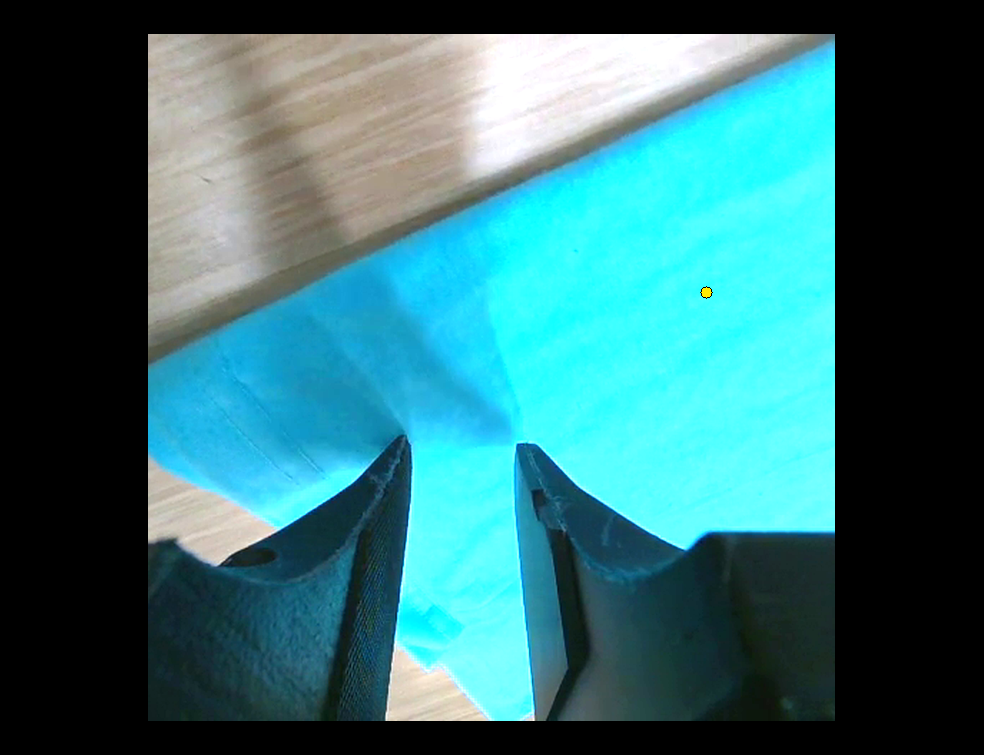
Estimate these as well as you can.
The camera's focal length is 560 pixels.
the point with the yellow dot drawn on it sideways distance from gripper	59 millimetres right.
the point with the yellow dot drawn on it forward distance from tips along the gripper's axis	22 millimetres.
